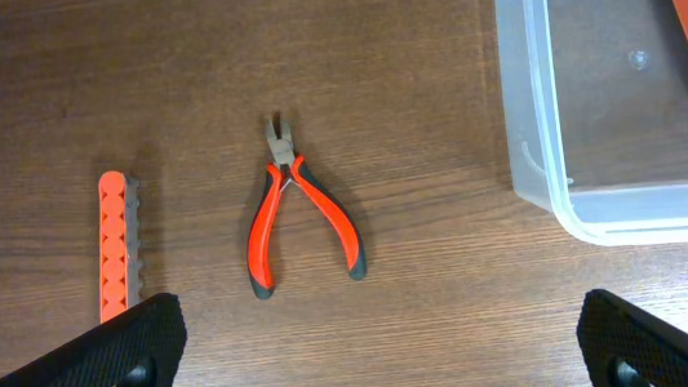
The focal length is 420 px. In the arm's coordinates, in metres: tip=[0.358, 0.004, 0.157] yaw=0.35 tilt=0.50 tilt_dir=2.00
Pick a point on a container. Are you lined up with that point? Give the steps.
Container: at (651, 170)
Spot straight below the gripper: (393, 231)
Gap right in the picture ≈ 0.160 m
Gap up in the picture ≈ 0.039 m
Picture right, in the arm's axes = (cos(yaw), sin(yaw)) = (cos(0.35), sin(0.35)) = (0.939, 0.343)
Picture up, in the arm's axes = (-sin(yaw), cos(yaw)) = (-0.343, 0.939)
Move = gap right · picture right + gap up · picture up = 0.160 · (0.939, 0.343) + 0.039 · (-0.343, 0.939) = (0.137, 0.092) m
Goal = tip + move = (0.358, 0.004) + (0.137, 0.092) = (0.495, 0.096) m
Length of the move = √(0.137² + 0.092²) = 0.165 m
Lined up (within 0.02 m)? 0.165 ≥ 0.02, so no
